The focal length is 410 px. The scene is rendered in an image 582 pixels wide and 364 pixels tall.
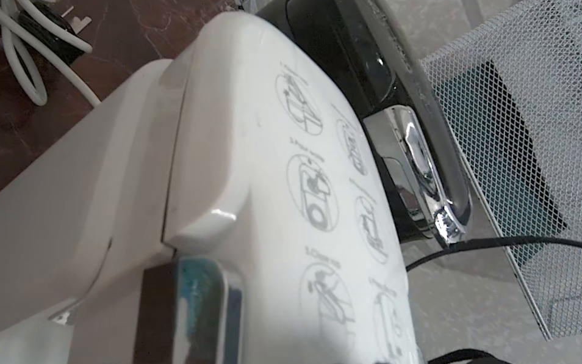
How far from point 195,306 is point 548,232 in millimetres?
570

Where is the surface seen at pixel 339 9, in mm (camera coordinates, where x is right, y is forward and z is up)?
(29, 259, 103)

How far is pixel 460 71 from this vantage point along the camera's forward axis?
1.662 feet

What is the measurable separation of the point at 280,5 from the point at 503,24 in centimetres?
31.6

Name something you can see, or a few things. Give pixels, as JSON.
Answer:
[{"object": "coiled white cable", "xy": [13, 30]}]

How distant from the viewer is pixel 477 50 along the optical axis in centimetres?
50.3

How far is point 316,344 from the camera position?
103mm

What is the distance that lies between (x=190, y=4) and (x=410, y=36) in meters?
0.329

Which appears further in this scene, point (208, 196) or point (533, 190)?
point (533, 190)

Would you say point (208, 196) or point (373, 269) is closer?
point (208, 196)

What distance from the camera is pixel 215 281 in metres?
0.092

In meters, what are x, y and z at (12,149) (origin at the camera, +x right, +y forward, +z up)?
(-0.208, 0.282, 0.022)

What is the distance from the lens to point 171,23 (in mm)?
484

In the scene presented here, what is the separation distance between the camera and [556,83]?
529 millimetres

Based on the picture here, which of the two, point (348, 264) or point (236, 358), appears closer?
point (236, 358)

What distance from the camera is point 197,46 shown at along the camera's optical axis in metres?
0.135

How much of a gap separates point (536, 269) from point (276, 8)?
45.8cm

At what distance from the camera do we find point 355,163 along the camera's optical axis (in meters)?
0.157
